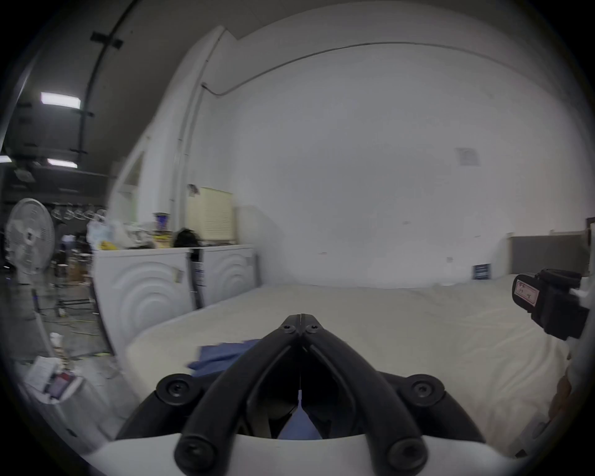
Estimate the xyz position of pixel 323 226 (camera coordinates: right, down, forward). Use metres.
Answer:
(0.199, -0.096, 1.380)

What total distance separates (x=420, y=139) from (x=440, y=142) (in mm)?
172

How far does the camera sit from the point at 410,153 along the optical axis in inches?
42.39

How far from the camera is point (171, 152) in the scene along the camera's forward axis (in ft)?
4.947

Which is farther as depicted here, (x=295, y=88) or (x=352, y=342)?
(x=295, y=88)

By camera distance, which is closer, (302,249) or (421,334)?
(421,334)

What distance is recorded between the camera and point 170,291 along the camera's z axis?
759 millimetres

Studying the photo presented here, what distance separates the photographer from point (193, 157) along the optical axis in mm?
1777

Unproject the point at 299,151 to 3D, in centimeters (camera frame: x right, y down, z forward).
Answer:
(1.8, -78.5, 146.1)

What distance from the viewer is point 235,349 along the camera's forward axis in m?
0.463

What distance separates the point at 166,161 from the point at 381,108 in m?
2.195

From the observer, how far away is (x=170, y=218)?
1.548 m

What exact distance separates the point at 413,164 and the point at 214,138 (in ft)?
7.553

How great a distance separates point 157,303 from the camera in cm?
67.4

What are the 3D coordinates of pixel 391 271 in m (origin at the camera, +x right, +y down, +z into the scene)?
(0.678, 0.241, 1.151)

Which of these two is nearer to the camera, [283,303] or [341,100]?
[283,303]

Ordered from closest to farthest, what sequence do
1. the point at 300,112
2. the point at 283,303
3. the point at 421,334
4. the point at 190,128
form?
the point at 421,334 < the point at 283,303 < the point at 300,112 < the point at 190,128

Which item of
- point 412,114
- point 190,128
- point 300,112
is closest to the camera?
point 412,114

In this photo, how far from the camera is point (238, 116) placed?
70.57 inches

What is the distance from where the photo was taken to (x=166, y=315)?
2.329 ft

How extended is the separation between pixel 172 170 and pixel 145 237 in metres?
1.174

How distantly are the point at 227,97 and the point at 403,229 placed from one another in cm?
280.3

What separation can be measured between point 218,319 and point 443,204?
62.16 inches
